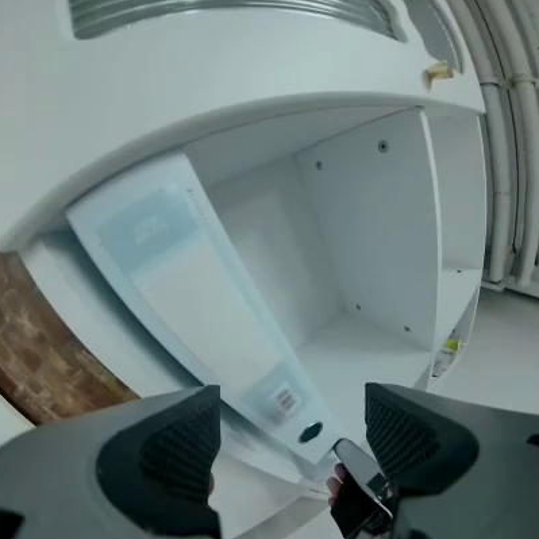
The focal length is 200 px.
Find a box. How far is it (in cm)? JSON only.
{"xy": [181, 288], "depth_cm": 8.6}
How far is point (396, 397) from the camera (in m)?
0.06
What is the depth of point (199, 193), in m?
0.08
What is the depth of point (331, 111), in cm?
12.0
